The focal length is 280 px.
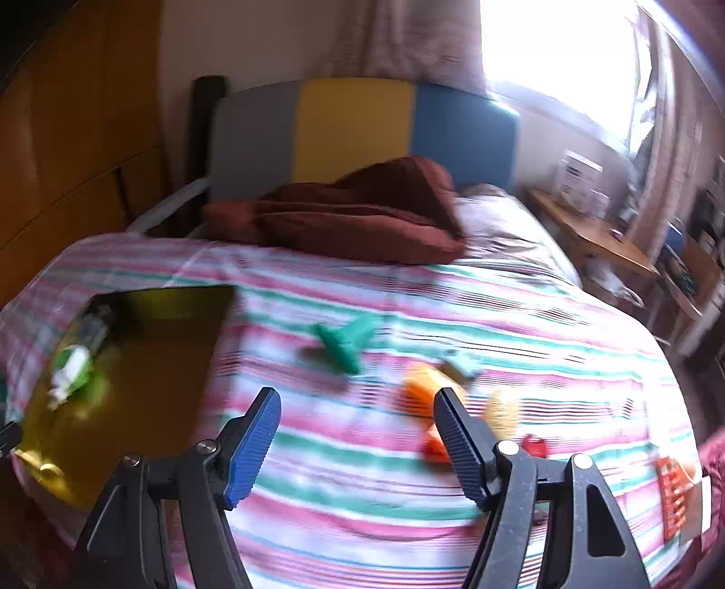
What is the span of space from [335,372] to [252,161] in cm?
89.7

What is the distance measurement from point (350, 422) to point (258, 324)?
162 mm

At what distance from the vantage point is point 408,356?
0.307 meters

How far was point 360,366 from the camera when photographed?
27.7 centimetres

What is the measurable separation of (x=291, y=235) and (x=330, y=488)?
0.371 metres

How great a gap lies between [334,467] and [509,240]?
0.549m

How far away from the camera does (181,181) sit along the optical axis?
116.1cm

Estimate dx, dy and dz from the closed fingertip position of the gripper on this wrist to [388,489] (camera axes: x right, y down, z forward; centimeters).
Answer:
(2.6, 10.9, 7.2)

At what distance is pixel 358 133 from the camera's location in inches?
29.58

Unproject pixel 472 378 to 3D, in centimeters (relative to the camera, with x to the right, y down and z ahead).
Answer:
(12.7, 6.8, 28.0)

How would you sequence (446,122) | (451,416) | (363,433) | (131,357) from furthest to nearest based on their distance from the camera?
1. (446,122)
2. (131,357)
3. (363,433)
4. (451,416)

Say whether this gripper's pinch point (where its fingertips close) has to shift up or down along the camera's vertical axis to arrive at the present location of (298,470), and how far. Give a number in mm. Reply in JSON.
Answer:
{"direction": "down", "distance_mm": 94}

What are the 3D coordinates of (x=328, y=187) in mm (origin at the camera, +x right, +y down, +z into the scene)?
(-66, -303, 606)

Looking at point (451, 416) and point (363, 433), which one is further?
point (363, 433)

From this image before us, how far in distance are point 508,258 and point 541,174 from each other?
865 mm

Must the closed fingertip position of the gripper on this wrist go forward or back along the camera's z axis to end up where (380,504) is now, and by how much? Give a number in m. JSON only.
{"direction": "forward", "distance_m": 0.061}

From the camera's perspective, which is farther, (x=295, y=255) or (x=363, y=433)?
(x=295, y=255)

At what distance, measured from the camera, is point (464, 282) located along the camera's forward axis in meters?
0.414

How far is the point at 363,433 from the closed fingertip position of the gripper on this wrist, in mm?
131

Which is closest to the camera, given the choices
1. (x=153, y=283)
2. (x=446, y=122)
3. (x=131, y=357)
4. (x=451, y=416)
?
(x=451, y=416)

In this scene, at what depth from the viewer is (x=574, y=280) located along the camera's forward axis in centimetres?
49.2

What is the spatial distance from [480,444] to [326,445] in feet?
0.601

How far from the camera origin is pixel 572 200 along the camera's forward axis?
76.4 cm

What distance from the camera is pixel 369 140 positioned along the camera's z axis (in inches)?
29.89

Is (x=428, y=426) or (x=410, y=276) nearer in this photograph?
(x=428, y=426)

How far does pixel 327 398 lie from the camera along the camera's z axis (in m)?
0.263

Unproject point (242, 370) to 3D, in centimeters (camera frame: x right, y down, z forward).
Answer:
(-12.1, 5.7, 27.4)
